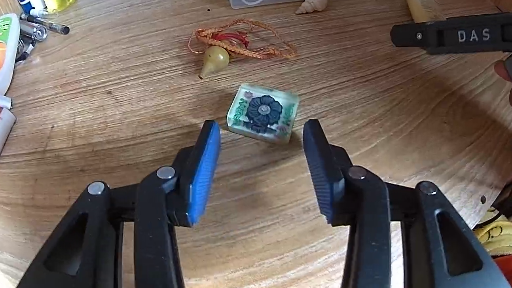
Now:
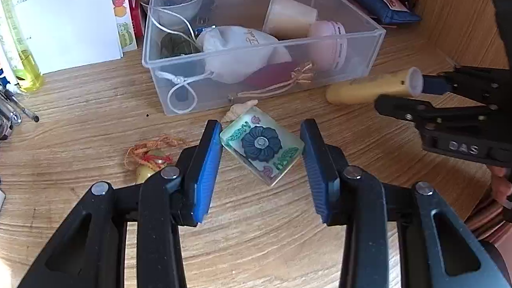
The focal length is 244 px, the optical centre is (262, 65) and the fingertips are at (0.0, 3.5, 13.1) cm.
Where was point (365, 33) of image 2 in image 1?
out of view
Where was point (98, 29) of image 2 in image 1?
out of view
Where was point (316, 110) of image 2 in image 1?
[387, 12]
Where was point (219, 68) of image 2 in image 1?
out of view
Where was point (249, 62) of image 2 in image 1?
out of view
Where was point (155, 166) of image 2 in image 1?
[228, 48]
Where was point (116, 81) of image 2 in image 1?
out of view
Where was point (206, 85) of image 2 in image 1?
out of view
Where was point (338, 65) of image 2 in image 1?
out of view
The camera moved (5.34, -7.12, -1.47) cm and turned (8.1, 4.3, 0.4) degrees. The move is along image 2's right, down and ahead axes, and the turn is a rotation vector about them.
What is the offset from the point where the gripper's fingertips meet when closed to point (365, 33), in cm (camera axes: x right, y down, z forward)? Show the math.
Same point in image 1: out of view, so can't triangulate
Estimated depth ≈ 24.6 cm
Right of the camera ≈ 11.2 cm
Down from the camera ≈ -3.5 cm
From the fingertips = (right, down, depth) - fingertips = (11.2, -3.5, 24.6) - (0.0, 3.5, 13.1) = (11.2, -7.0, 11.5) cm
Would closing now pinch that exact spot? no
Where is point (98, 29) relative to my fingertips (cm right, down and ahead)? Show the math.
Same point in image 1: out of view, so can't triangulate
Estimated depth ≈ 26.4 cm
Right of the camera ≈ -21.5 cm
Down from the camera ≈ -4.7 cm
From the fingertips = (right, down, depth) - fingertips = (-21.5, -4.7, 26.4) - (0.0, 3.5, 13.1) = (-21.5, -8.2, 13.3) cm
Would closing now pinch that exact spot? no
